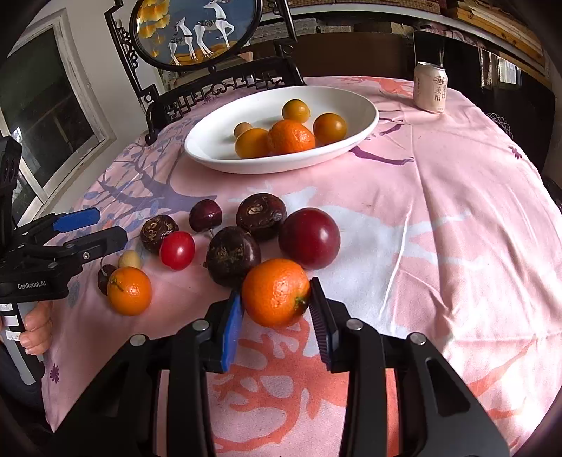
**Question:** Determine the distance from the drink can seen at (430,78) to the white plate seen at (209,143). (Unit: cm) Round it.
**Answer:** 37 centimetres

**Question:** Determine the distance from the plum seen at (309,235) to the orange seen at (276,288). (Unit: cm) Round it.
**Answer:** 4 centimetres

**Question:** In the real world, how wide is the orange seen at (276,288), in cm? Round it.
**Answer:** 3 centimetres

